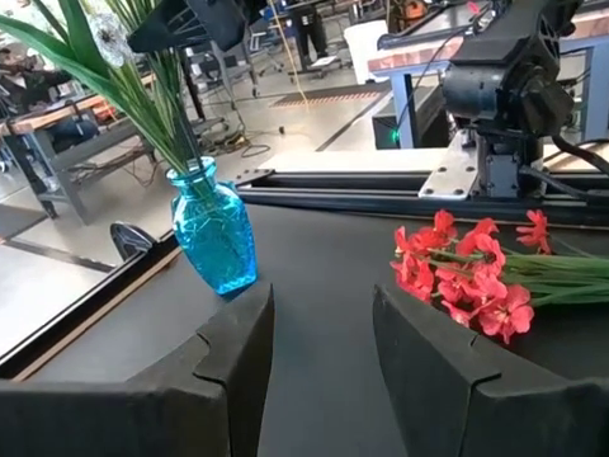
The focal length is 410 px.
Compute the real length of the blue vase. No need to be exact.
13 cm
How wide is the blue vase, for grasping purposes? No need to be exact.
7 cm
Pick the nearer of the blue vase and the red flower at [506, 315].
the red flower
